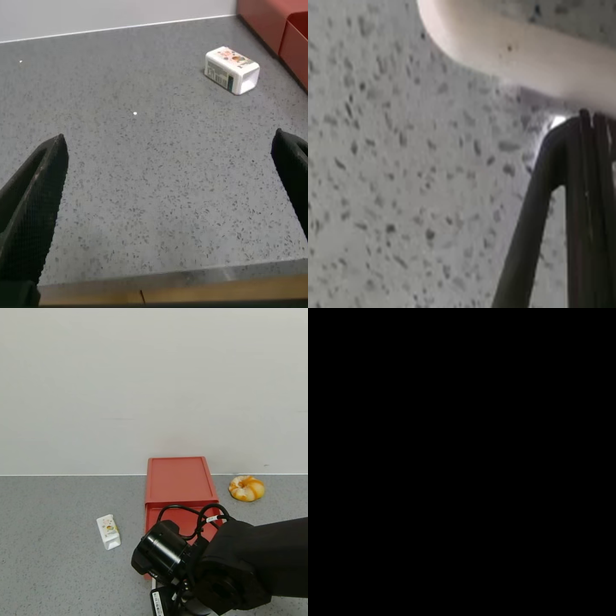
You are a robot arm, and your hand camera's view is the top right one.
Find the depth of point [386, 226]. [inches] 7.0 in
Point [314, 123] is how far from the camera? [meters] 0.169 m
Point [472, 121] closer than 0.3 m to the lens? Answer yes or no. yes
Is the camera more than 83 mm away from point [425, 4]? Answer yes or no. yes
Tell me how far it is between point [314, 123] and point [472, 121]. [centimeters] 4.6 cm
